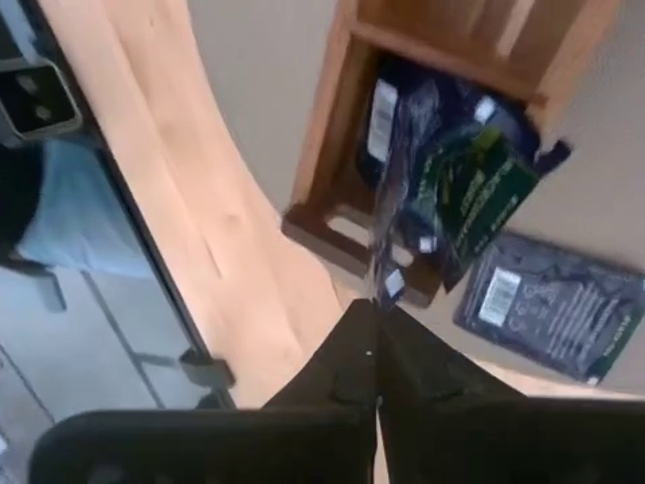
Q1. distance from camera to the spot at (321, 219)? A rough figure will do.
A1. It's about 7 inches away.

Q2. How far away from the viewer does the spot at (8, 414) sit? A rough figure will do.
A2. Maybe 138 inches.

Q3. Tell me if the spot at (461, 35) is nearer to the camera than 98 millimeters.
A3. No.

